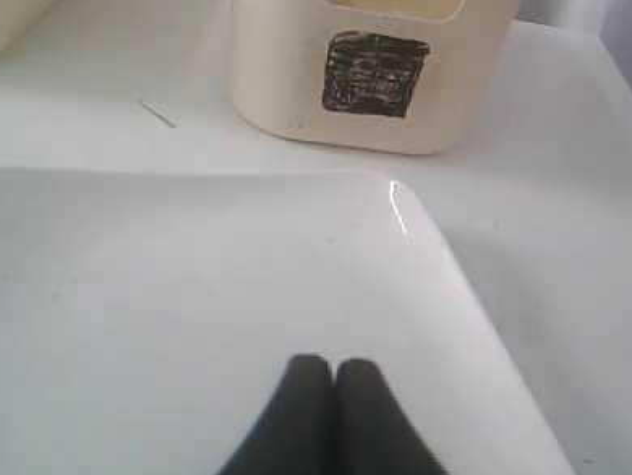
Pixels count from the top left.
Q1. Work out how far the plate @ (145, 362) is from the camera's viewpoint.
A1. 338 millimeters

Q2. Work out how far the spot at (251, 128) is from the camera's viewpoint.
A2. 499 millimeters

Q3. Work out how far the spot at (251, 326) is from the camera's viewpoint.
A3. 362 millimeters

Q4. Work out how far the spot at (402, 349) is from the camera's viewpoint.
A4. 364 millimeters

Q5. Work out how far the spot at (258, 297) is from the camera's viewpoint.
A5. 377 millimeters

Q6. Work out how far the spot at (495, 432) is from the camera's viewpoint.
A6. 332 millimeters

